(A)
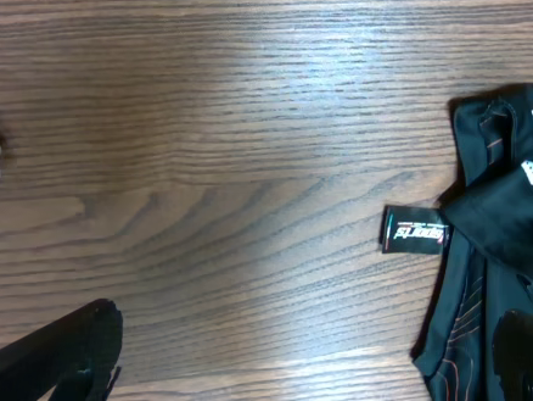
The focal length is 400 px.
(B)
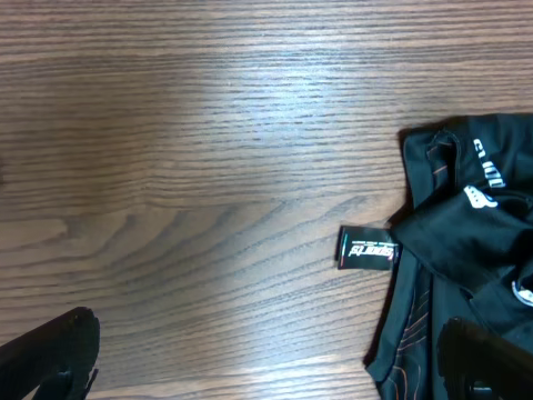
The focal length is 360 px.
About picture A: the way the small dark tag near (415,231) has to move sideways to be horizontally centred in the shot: left.
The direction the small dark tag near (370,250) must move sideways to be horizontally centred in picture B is left.
